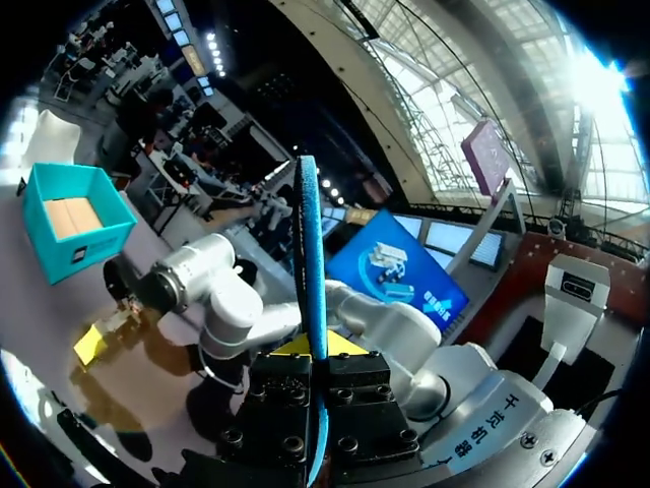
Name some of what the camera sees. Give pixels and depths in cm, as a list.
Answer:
- insole [311, 253]: 8.5 cm

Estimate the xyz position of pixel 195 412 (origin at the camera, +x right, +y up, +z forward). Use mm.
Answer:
(-320, -409, 348)

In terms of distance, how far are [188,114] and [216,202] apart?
2636 millimetres

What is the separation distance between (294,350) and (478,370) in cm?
50.0

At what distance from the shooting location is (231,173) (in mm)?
4417

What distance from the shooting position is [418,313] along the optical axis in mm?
304

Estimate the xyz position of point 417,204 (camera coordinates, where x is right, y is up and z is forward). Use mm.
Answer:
(2561, 1190, 5346)

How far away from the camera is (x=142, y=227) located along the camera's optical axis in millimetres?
721

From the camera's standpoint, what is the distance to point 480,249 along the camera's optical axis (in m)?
2.324

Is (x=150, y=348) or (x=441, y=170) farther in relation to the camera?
(x=441, y=170)

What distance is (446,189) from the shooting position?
4.517m

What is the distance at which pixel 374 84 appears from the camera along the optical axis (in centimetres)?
381.2

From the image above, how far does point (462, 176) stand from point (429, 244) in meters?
2.211

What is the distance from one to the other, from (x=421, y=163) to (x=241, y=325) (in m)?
5.848

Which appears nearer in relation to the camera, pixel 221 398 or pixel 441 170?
pixel 221 398

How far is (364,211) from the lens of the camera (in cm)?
512.1

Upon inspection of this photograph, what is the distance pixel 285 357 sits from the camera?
85mm

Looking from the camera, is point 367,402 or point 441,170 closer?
point 367,402
